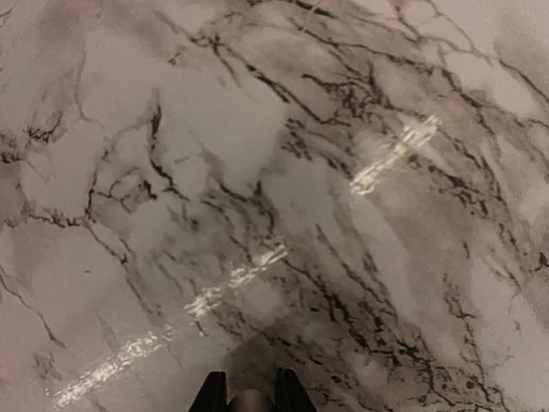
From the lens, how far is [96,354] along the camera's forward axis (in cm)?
10.2

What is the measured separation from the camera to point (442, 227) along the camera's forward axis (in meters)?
0.089

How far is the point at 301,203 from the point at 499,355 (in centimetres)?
8.1

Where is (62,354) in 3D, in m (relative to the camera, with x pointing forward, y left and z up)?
(0.105, 0.080, -0.057)

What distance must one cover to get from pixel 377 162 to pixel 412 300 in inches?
1.57

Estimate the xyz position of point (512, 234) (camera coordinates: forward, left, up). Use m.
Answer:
(0.086, -0.072, -0.008)

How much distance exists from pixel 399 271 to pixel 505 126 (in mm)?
55

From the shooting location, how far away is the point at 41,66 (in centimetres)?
10.5

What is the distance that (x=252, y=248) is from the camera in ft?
0.312

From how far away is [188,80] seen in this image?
0.097m

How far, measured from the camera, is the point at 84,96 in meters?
0.102

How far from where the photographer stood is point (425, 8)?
88 mm

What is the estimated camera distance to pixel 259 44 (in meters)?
0.094

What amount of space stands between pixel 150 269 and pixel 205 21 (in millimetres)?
80

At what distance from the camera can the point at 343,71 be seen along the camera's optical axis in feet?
0.300

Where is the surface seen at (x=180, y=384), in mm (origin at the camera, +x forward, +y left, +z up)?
(98, 30, -58)

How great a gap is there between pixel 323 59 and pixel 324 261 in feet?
0.188

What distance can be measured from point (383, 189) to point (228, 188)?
43 mm
